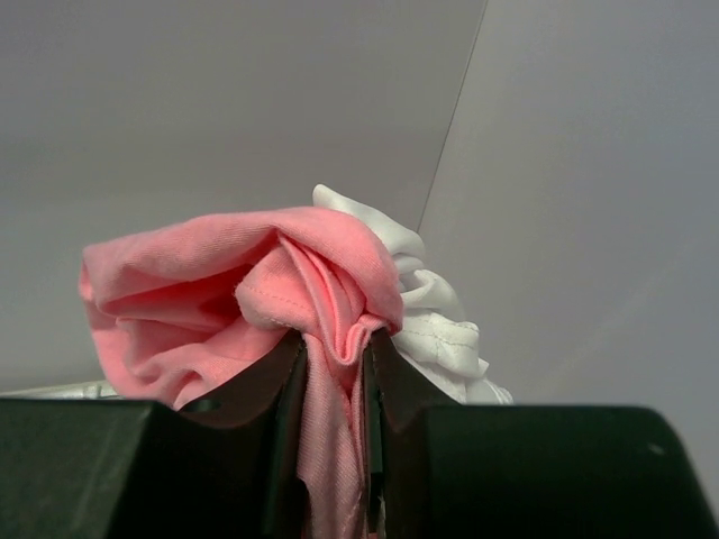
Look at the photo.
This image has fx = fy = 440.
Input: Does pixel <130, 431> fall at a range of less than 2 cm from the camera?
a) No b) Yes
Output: a
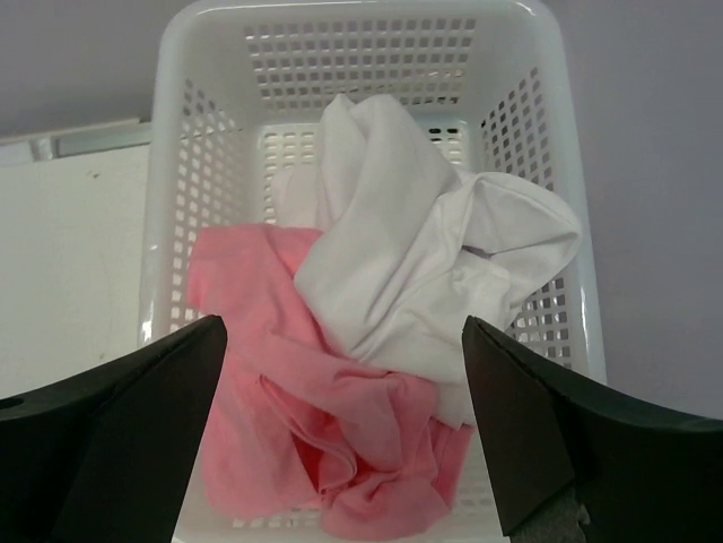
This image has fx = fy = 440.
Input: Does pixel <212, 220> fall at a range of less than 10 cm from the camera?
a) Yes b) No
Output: b
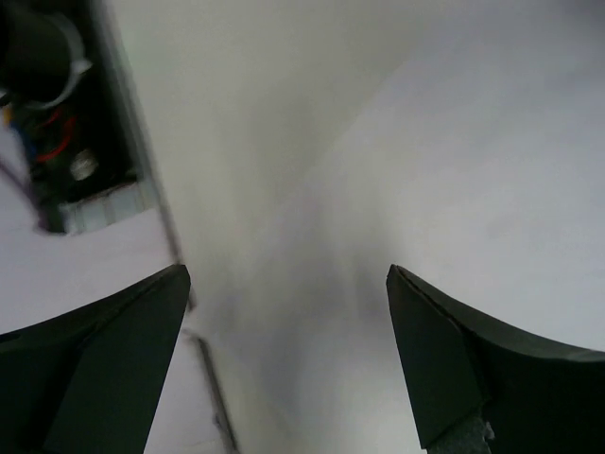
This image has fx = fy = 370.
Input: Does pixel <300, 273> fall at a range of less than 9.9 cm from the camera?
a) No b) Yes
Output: a
